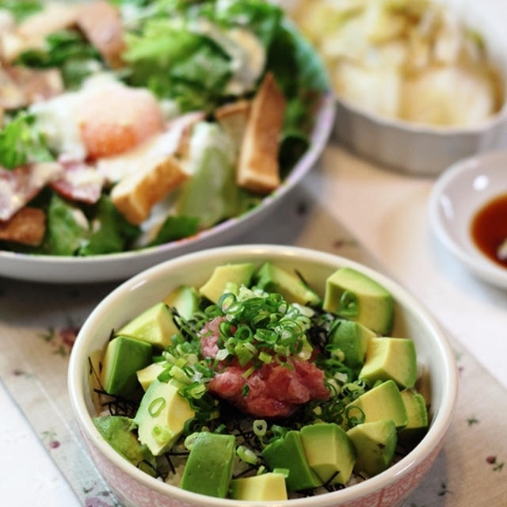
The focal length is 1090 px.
Estimate the diced avocado at (162, 417)'s real width, not how big it looks in the image. In millimetres, please.
17 millimetres
What depth would a depth sensor at the camera report for the bread crust crouton at (262, 139)? In millimetres, please.
489 millimetres
